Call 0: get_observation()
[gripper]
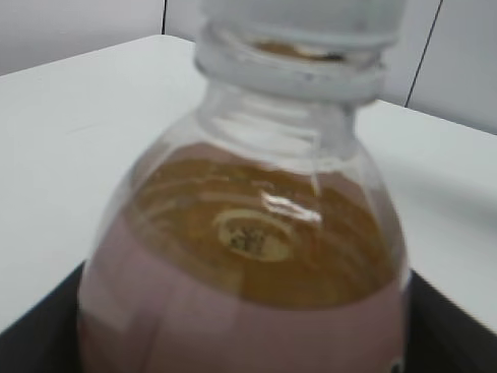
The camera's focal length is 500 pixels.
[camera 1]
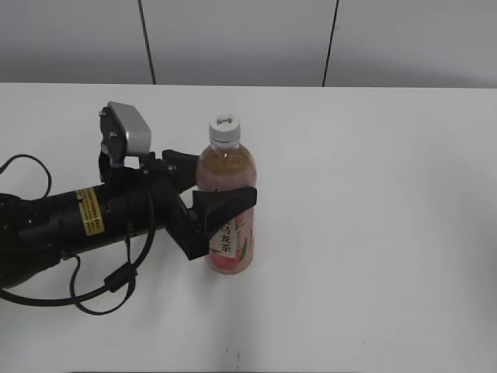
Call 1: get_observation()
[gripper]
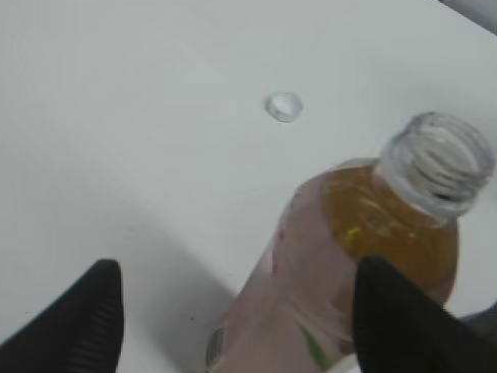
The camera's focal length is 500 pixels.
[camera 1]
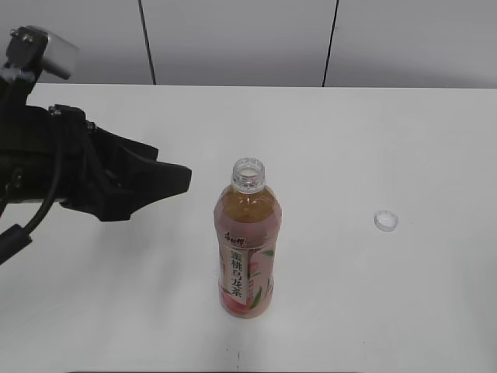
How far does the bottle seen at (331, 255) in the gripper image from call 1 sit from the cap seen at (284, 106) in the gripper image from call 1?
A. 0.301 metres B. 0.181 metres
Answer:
A.
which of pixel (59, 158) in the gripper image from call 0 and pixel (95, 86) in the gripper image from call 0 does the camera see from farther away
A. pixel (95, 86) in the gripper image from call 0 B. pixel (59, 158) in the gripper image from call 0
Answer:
A.
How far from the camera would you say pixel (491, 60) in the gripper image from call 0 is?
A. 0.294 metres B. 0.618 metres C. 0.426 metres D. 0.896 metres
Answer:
B.
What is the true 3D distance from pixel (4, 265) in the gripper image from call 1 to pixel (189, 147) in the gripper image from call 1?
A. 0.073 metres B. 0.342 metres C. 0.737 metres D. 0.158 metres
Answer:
D.
